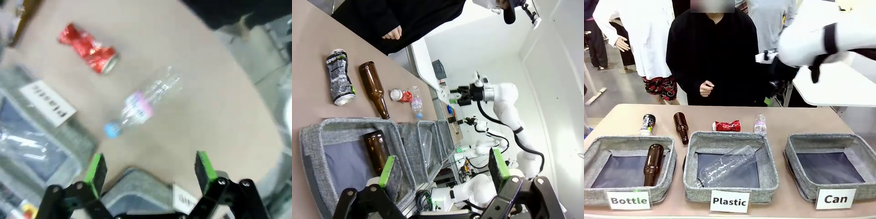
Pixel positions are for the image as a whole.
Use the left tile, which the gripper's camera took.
**Say how far the red can @ (89,48) is from the surface at (168,181). [centimeters] Number only.**
33.9

**the surface at (89,187) further from lens than the red can @ (89,48)**
No

**Next: depth of the surface at (270,41) minus depth of the surface at (57,193). [centimeters] Number only.**
102.2

**Is the surface at (38,88) set back farther from the camera than the surface at (242,35)?**
No

**How far away from the viewer does the surface at (168,181) sit in centimeters? Number only.**
37.4

**Quick one: depth of the surface at (165,205) in centimeters? Number only.**
28.7

